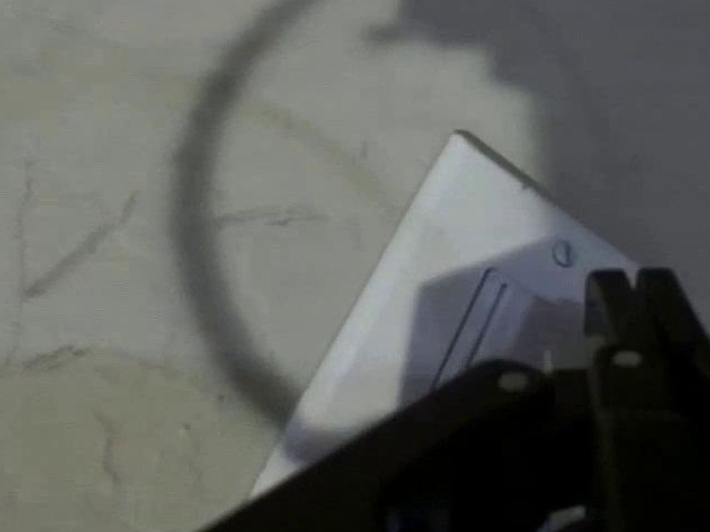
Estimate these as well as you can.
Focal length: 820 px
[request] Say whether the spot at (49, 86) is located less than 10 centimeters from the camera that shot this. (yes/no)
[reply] No
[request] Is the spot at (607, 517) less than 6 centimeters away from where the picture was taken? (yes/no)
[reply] No
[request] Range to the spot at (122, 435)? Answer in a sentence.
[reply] The estimated depth of the spot at (122, 435) from the camera is 18.5 centimeters.
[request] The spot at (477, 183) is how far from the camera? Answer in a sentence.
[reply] From the look of it, the spot at (477, 183) is 19.9 centimeters from the camera.
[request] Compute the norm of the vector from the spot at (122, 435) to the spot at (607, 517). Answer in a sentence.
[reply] Between the spot at (122, 435) and the spot at (607, 517), the distance is 12.7 centimeters.
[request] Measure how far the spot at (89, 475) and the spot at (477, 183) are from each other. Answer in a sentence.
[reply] The spot at (477, 183) lies at a distance from the spot at (89, 475) of about 10.8 centimeters.
